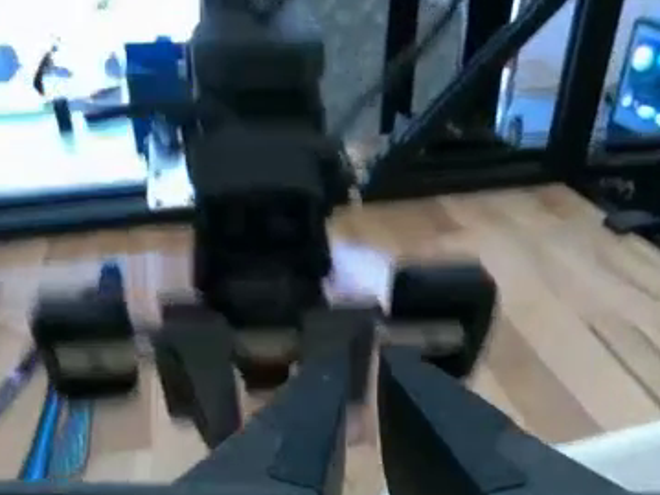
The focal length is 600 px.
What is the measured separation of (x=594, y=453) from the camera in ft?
0.970

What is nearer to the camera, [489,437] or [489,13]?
[489,437]

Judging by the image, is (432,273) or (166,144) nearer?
(432,273)

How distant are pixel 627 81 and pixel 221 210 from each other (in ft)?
9.279

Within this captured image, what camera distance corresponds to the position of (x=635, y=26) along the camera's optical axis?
2.587 m

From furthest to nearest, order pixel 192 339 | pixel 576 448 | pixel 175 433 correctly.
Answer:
pixel 175 433 > pixel 576 448 > pixel 192 339

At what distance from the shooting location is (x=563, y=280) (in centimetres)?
51.6

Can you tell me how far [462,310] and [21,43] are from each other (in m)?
3.182

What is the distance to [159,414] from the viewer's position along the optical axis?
0.368 meters

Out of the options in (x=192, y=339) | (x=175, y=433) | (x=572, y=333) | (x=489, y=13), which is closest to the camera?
(x=192, y=339)

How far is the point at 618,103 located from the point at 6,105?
2.904m

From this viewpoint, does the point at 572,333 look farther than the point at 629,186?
No

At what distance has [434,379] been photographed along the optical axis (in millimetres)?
86

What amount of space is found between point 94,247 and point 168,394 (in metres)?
0.361

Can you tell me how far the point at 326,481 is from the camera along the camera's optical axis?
60 mm

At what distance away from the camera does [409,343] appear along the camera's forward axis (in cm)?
24.7

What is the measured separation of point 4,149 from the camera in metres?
2.615

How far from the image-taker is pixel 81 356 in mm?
227

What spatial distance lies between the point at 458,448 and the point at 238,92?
21.0cm

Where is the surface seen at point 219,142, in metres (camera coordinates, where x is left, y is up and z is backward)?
(0.046, 0.043, -0.245)

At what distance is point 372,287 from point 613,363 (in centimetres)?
18.7

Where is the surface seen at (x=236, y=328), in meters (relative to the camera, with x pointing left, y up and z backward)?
(0.038, -0.033, -0.240)

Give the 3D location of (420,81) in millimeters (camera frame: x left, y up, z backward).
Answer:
(-218, 402, -1475)
